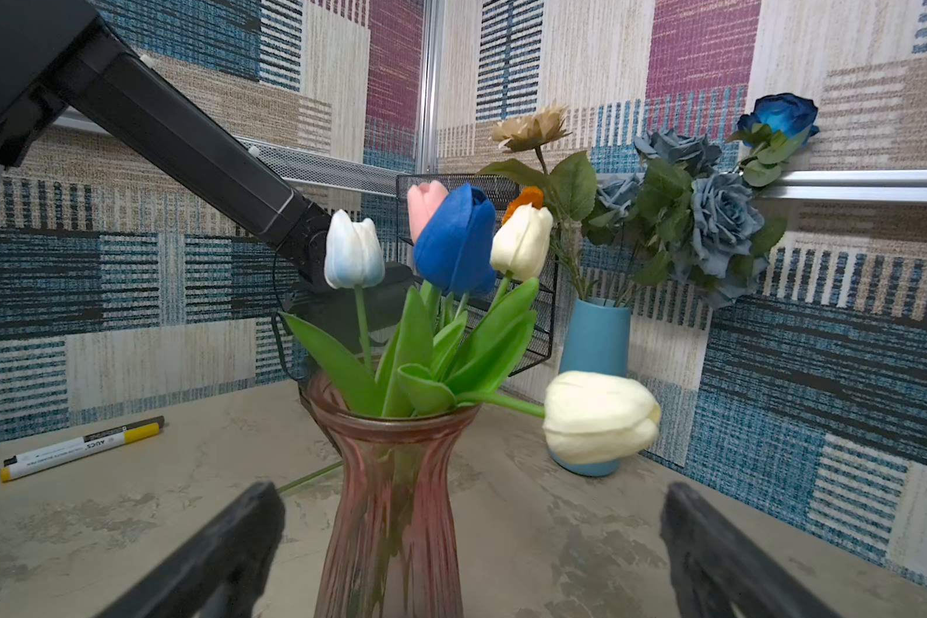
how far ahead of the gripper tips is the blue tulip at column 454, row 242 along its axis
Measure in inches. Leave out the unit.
3.5
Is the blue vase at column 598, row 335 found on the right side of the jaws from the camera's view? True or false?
True.
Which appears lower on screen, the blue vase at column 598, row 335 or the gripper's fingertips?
The gripper's fingertips.
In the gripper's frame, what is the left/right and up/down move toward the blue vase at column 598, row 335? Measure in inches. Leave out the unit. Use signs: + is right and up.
(6.7, -7.6)
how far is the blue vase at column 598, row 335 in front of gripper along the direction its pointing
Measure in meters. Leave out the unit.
0.360
